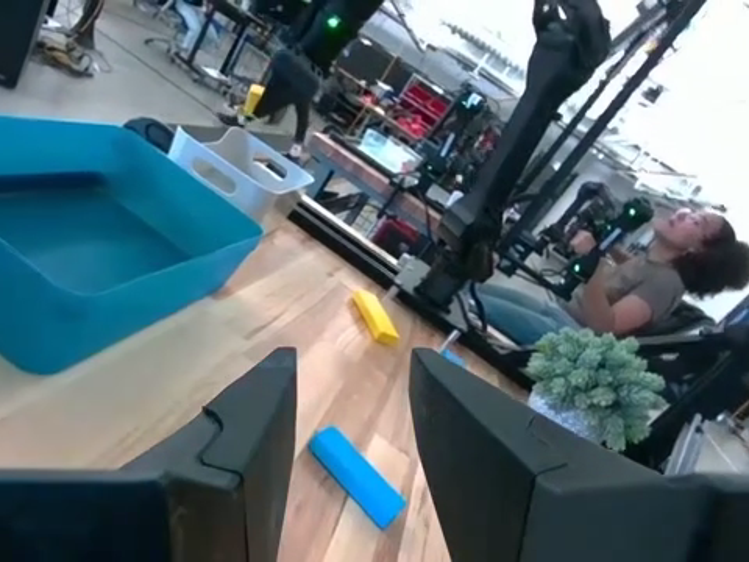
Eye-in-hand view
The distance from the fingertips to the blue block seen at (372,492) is twenty-six centimetres.
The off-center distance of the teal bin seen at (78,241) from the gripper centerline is twenty centimetres to the left.
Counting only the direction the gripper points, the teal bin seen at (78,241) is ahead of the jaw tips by thirty centimetres.
